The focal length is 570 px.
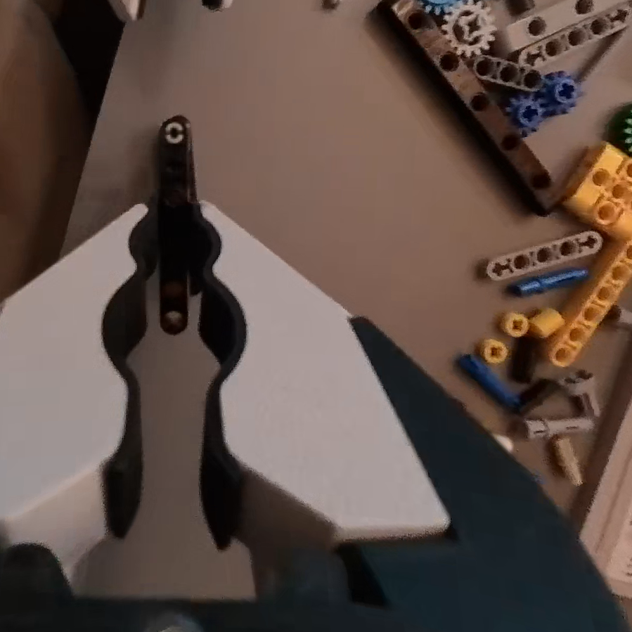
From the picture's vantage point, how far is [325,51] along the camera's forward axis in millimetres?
178

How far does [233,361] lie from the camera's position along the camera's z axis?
9.1 cm

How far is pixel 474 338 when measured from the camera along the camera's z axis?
0.213 meters

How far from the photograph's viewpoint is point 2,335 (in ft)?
0.265

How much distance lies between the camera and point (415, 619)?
63 mm

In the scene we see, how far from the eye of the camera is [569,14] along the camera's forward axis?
0.190 metres

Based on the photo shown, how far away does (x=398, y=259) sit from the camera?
7.84 inches

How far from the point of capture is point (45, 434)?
0.227 feet

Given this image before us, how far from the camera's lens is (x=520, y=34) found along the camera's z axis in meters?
0.187
